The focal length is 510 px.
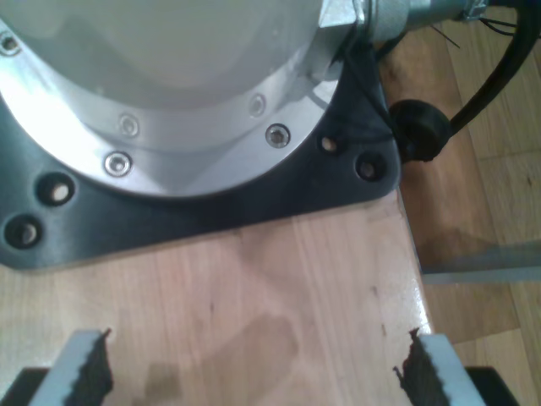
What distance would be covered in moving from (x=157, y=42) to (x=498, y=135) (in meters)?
1.04

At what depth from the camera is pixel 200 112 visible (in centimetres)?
14.2

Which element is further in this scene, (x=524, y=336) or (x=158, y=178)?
(x=524, y=336)

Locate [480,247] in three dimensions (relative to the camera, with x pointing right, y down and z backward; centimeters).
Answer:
(40.0, 7.7, -99.4)

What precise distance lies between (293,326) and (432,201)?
0.86 meters

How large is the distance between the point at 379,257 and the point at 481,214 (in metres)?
0.89

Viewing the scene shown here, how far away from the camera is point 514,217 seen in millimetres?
1012

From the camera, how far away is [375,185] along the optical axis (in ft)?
0.63

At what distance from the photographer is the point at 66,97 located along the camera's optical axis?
0.15 m

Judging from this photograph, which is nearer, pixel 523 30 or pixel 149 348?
pixel 149 348

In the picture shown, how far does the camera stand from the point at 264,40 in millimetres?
118

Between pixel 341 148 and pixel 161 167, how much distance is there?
0.07 meters

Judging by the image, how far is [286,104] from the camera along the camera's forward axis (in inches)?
7.14

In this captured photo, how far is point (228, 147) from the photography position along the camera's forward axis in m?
0.17

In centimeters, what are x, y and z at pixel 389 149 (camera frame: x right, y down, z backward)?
(4.4, -2.2, -19.4)

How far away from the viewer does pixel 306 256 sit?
0.622ft

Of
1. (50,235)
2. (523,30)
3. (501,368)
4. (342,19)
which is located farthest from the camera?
(501,368)

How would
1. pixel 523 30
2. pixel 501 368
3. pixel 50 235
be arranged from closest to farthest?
pixel 50 235 → pixel 523 30 → pixel 501 368

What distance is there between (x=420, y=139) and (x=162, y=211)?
0.322 feet

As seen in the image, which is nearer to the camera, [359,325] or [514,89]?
[359,325]

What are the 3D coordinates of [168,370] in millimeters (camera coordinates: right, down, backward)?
(-35, 56, -177)

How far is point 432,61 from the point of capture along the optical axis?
1.03m

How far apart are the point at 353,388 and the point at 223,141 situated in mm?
99
